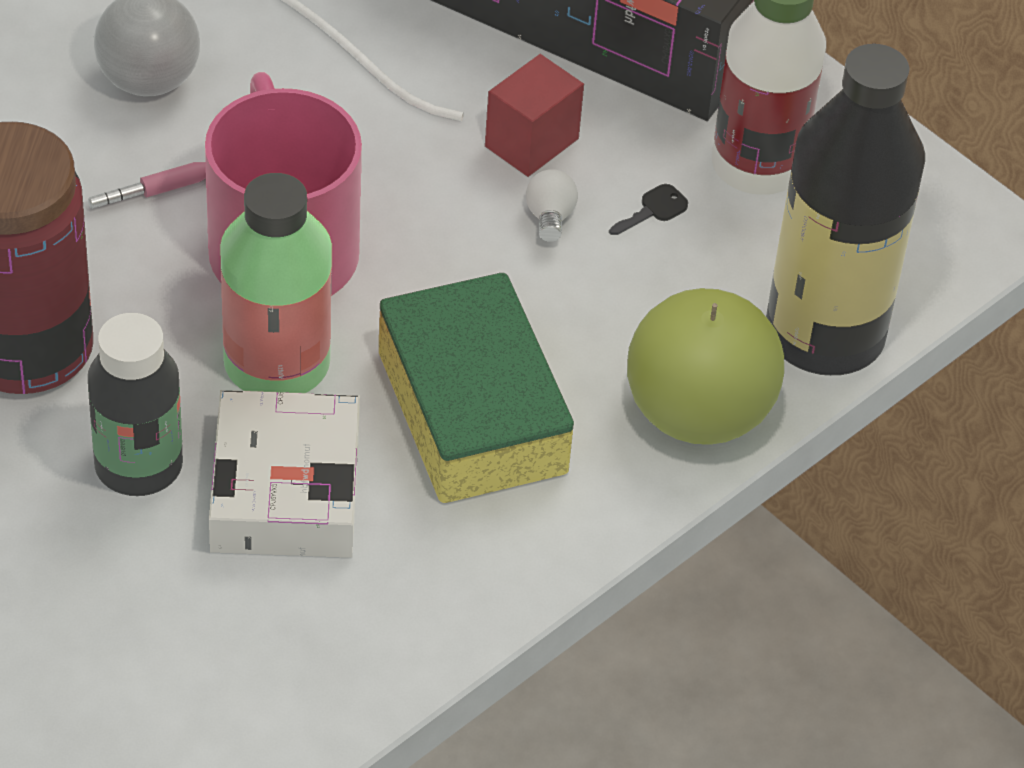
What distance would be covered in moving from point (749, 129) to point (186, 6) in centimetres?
33.0

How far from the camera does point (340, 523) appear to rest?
1.501 meters

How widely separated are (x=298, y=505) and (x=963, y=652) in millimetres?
1107

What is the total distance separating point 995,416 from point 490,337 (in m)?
0.829

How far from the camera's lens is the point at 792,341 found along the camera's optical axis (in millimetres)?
1602

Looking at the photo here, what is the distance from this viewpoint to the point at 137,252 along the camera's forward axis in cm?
164.0

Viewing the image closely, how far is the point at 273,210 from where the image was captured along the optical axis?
4.922ft

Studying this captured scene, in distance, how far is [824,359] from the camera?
5.253ft

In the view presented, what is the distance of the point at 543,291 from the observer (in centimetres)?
163.7

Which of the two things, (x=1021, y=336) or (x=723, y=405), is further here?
(x=1021, y=336)

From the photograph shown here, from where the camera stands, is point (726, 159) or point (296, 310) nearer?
point (296, 310)

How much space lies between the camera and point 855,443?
2.464m

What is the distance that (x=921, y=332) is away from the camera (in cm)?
163.2

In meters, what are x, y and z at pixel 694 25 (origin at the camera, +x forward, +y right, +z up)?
(1.675, 0.096, 0.189)

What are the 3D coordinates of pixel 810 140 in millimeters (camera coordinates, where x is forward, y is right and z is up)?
(1518, 143, 116)

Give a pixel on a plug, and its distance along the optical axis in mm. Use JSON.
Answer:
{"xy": [154, 184], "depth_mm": 1658}

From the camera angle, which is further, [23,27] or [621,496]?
[23,27]

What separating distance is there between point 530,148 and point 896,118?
0.243 metres
